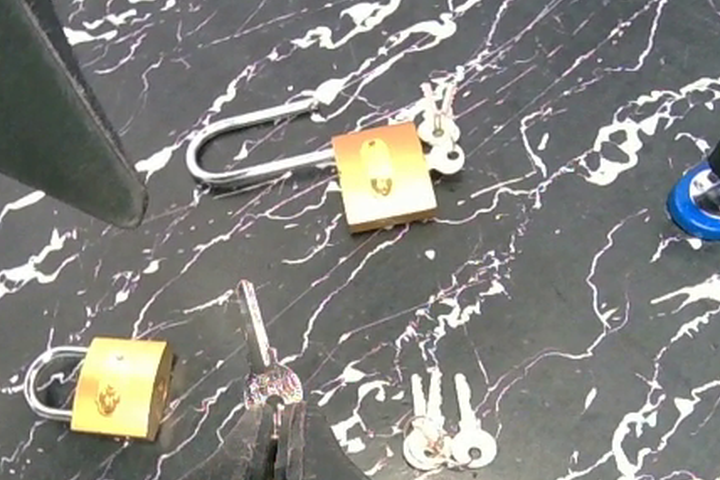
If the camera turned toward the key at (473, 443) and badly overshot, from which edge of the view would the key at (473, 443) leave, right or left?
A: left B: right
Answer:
A
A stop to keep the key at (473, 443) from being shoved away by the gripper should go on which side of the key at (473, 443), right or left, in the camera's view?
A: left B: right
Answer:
B
